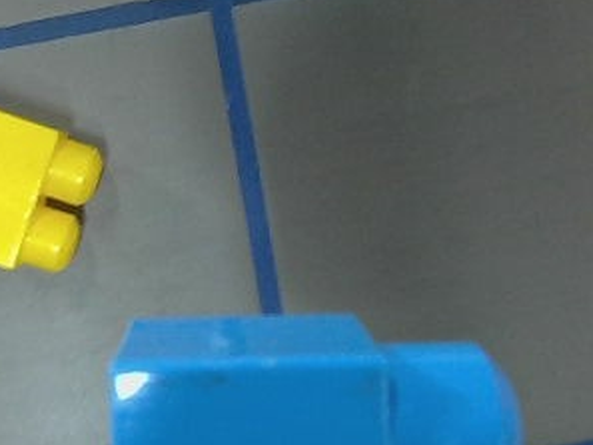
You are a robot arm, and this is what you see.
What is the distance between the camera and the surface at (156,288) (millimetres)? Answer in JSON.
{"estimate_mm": 433}
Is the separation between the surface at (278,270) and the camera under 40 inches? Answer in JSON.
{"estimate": true}
